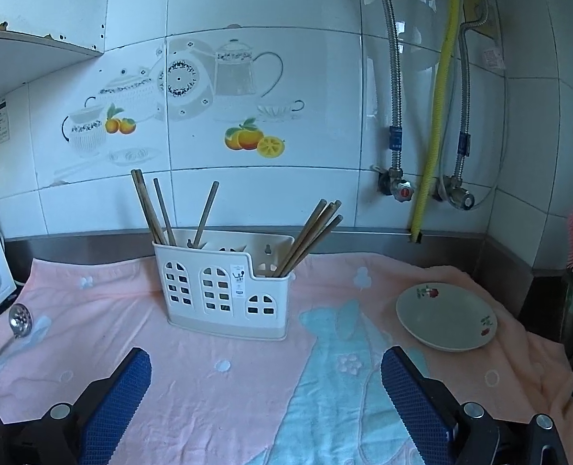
Q: What's the camera depth reading for the point at (311,198) in millimeters? Roughly is fine. Don't use digits.
A: five hundred nineteen millimetres
Q: Say the depth of the point at (81,98). I need it in millimeters. Roughly is fine. Don't use digits.
A: four hundred thirteen millimetres
Q: the point at (481,368) or the point at (98,128) nearer to camera
A: the point at (481,368)
